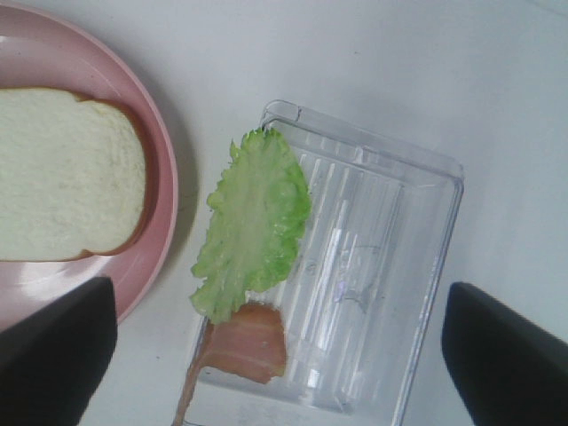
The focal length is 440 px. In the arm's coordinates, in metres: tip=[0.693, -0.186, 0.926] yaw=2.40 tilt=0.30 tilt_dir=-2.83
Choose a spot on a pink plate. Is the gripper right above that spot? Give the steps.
Pink plate: pixel (44, 51)
Spot straight below the gripper: (244, 228)
Offset right in the image ≈ -0.115 m
Offset up in the image ≈ 0.101 m
Image right, in the arm's axes = (cos(yaw), sin(yaw)) = (cos(2.40), sin(2.40)) = (-0.737, 0.675)
Image up, in the arm's axes = (-sin(yaw), cos(yaw)) = (-0.675, -0.737)
Move = offset right · image right + offset up · image up = -0.115 · (-0.737, 0.675) + 0.101 · (-0.675, -0.737) = (0.017, -0.152) m
Target = tip + move = (0.693, -0.186) + (0.017, -0.152) = (0.710, -0.338) m
Distance to move = √(0.017² + (-0.152)²) = 0.153 m
Lined up (within 0.02 m)? 0.153 ≥ 0.02, so no
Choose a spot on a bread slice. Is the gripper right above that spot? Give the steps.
Bread slice: pixel (74, 160)
Spot straight below the gripper: (244, 228)
Offset right in the image ≈ -0.095 m
Offset up in the image ≈ 0.036 m
Image right, in the arm's axes = (cos(yaw), sin(yaw)) = (cos(2.40), sin(2.40)) = (-0.737, 0.675)
Image up, in the arm's axes = (-sin(yaw), cos(yaw)) = (-0.675, -0.737)
Move = offset right · image right + offset up · image up = -0.095 · (-0.737, 0.675) + 0.036 · (-0.675, -0.737) = (0.046, -0.091) m
Target = tip + move = (0.693, -0.186) + (0.046, -0.091) = (0.739, -0.277) m
Distance to move = √(0.046² + (-0.091)²) = 0.102 m
Lined up (within 0.02 m)? 0.102 ≥ 0.02, so no
